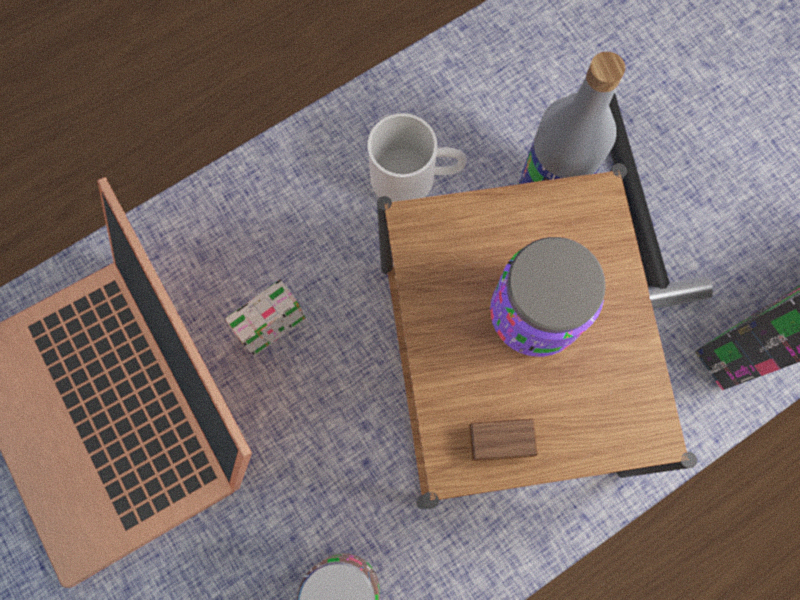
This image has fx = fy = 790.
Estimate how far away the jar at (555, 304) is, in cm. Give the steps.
True size ~ 8.2 cm
Opposite edges: (510, 259), (582, 332)
Apparent size = sqrt((582 - 510)**2 + (332 - 259)**2) = 103 px
Distance from the camera = focal length * true size / apparent size = 790 * 8.2 / 103 = 62.9 cm
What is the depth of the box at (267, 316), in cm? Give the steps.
True size ~ 7.2 cm
Opposite edges: (239, 337), (293, 298)
Apparent size = sqrt((293 - 239)**2 + (337 - 298)**2) = 67 px
Distance from the camera = focal length * true size / apparent size = 790 * 7.2 / 67 = 84.9 cm
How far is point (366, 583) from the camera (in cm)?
74.9
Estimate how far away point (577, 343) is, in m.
0.709
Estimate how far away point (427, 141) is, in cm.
92.6
